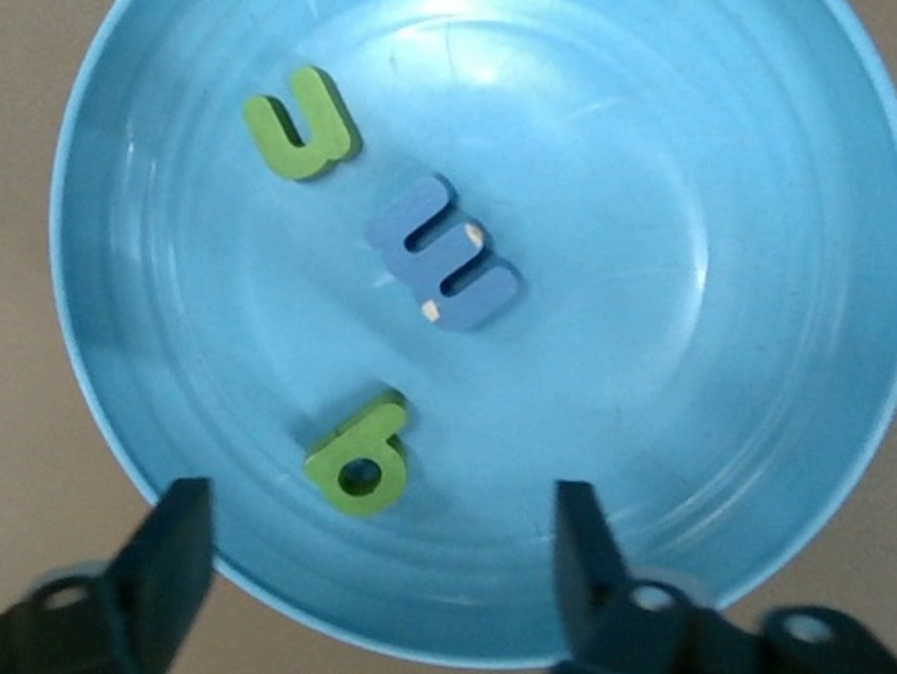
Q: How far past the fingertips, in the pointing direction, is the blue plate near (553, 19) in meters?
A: Around 0.030 meters forward.
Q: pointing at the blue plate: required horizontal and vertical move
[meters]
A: Shift 0.039 meters right and 0.112 meters up.
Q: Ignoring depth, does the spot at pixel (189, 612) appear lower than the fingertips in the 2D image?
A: Yes.
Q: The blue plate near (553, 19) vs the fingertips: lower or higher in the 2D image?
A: The blue plate near (553, 19) is higher in the 2D image.
